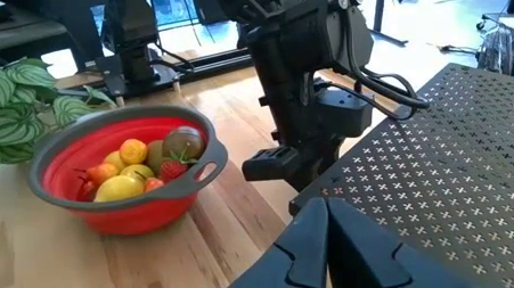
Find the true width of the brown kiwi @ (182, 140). 0.047 m
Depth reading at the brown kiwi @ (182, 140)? 0.426 m
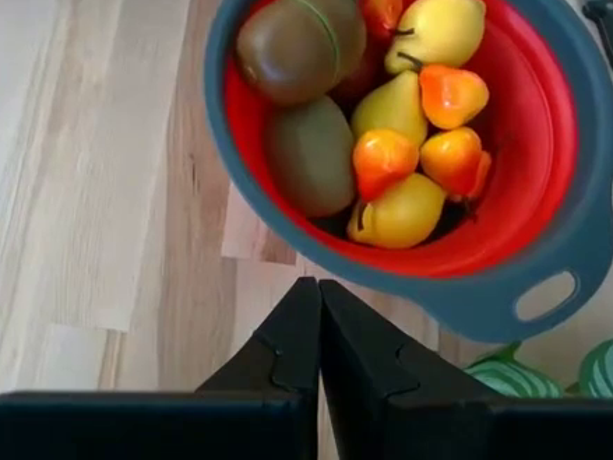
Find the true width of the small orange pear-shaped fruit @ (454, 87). 0.032 m
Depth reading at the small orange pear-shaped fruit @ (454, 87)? 0.228 m
